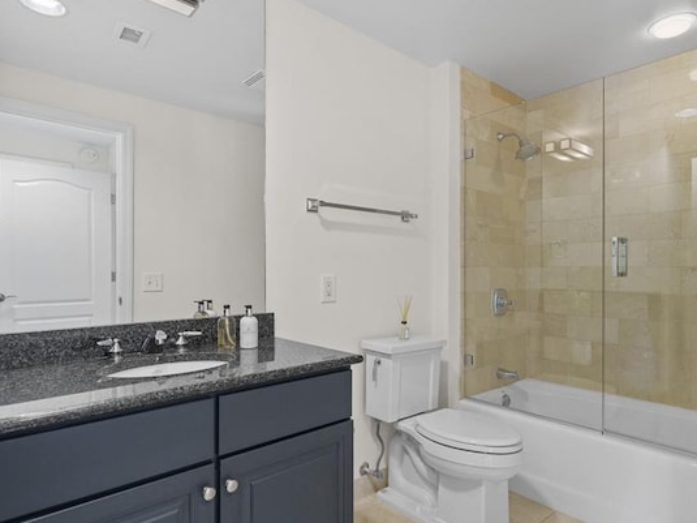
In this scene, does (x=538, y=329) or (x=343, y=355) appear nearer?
(x=343, y=355)

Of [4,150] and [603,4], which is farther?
[603,4]

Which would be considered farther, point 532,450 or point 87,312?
point 532,450

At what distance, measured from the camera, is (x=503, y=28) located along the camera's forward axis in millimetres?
2171

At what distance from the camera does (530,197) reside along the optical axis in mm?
2828

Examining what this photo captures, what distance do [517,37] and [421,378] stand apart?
69.9 inches

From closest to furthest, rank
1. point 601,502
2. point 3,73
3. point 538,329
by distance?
point 3,73, point 601,502, point 538,329

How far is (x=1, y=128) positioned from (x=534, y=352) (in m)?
2.76

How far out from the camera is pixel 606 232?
251cm

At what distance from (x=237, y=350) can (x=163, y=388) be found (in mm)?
565

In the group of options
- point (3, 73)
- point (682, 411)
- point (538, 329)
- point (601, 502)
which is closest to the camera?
point (3, 73)

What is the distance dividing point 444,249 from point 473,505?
128 centimetres

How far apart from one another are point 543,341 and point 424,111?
1593 millimetres

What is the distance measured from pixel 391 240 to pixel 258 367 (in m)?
1.28

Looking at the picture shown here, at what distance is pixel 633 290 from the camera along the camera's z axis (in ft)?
8.01

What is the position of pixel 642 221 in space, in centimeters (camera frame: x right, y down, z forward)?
(164, -23, 244)

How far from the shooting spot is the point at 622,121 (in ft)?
8.22

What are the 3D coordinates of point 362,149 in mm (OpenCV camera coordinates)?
(74, -559, 2264)

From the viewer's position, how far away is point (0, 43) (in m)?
1.38

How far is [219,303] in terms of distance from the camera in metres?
1.75

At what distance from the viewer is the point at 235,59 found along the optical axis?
1.86 metres

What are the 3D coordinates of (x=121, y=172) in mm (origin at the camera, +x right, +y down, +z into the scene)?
(-753, -296, 1556)

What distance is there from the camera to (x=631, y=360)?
2462 millimetres
